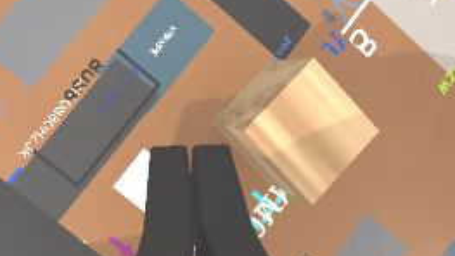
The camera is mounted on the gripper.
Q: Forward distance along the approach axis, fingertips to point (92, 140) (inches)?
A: Around 0.4 in forward.
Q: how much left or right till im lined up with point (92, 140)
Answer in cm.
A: That's 2.3 cm left.
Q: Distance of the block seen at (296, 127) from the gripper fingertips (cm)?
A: 2.8 cm, roughly.
